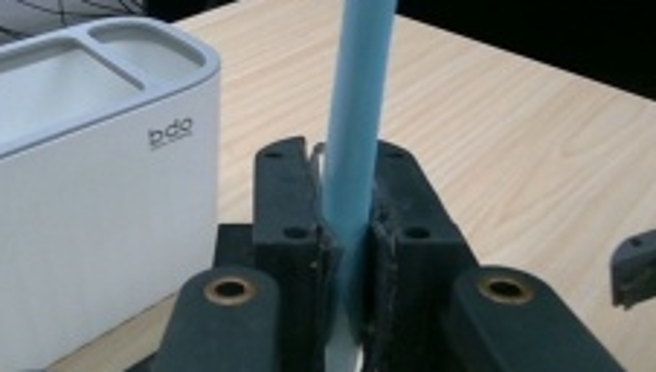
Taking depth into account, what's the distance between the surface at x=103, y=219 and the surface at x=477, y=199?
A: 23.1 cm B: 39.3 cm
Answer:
A: 23.1 cm
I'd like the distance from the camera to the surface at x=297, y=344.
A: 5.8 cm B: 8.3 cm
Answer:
B: 8.3 cm
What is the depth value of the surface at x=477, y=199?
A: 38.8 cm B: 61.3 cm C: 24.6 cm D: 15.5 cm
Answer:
A: 38.8 cm
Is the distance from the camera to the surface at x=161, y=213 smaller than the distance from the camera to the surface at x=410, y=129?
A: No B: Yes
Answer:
B: Yes
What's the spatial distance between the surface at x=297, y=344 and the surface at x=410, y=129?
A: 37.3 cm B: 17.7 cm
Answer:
A: 37.3 cm
